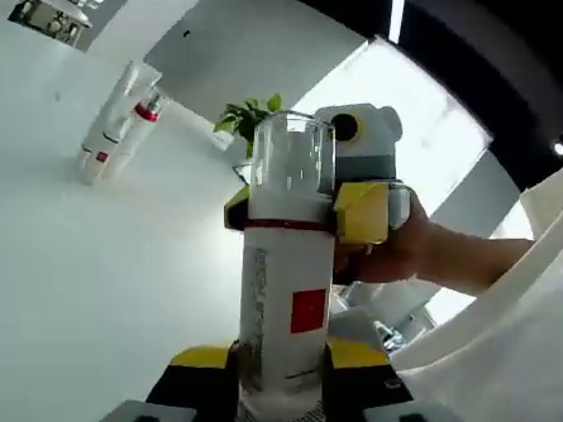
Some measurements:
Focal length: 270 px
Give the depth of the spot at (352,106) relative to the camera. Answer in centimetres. About 19.0 centimetres.
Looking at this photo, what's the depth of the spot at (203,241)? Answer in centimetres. About 47.2 centimetres.
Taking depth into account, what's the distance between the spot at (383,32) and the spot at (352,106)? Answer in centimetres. About 320.2 centimetres.
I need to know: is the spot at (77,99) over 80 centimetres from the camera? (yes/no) No.
